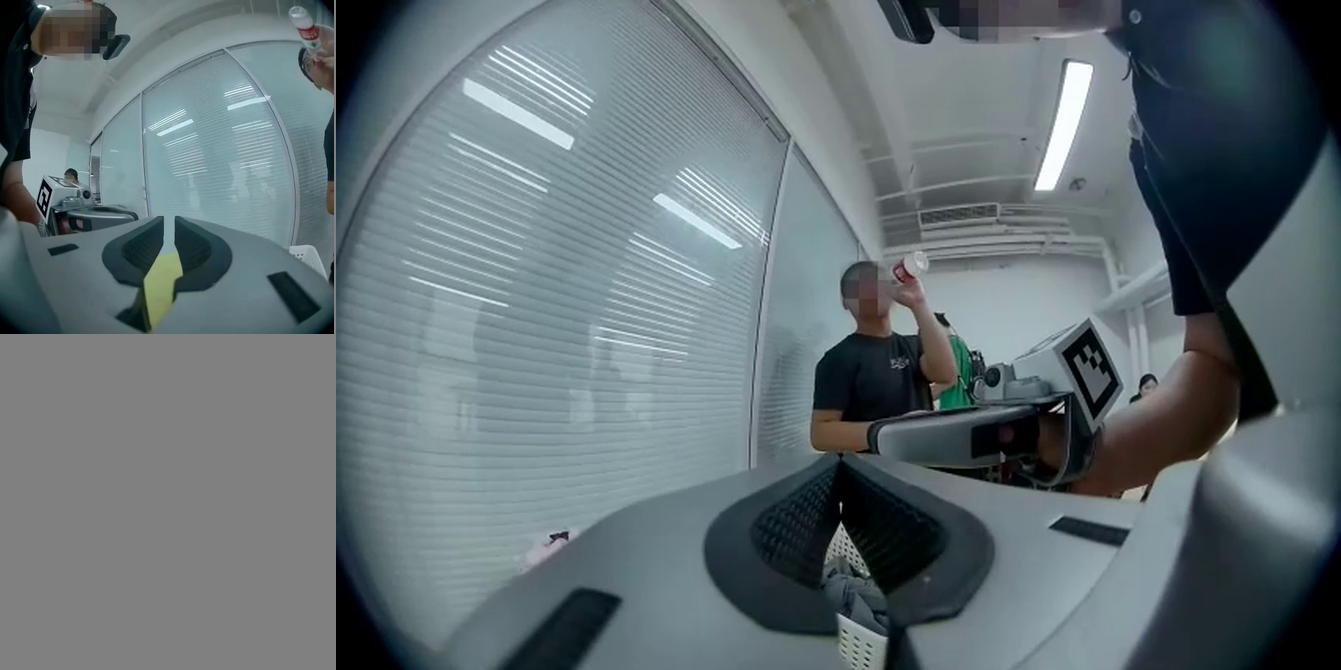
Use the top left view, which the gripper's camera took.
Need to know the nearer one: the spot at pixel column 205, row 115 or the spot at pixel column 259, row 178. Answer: spot at pixel column 259, row 178
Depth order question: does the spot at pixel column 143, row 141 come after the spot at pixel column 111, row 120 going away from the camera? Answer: no
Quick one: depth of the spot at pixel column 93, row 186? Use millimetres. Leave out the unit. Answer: 1924
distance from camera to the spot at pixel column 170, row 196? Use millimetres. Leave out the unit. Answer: 760
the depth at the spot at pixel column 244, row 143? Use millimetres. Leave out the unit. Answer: 495
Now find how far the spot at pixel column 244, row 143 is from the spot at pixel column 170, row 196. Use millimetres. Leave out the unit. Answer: 634
